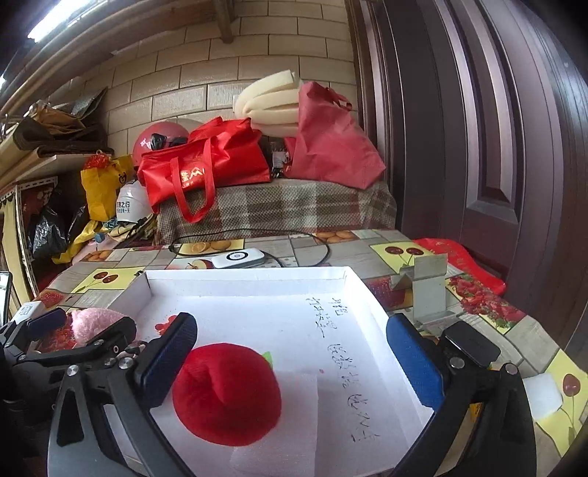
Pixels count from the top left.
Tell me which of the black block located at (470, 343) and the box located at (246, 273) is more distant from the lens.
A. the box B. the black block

A

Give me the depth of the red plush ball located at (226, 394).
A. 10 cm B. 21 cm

A

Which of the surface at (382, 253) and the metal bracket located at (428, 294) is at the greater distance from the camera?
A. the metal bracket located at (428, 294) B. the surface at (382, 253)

B

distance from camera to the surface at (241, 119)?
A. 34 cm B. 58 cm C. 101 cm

B

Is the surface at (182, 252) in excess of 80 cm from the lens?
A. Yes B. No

B

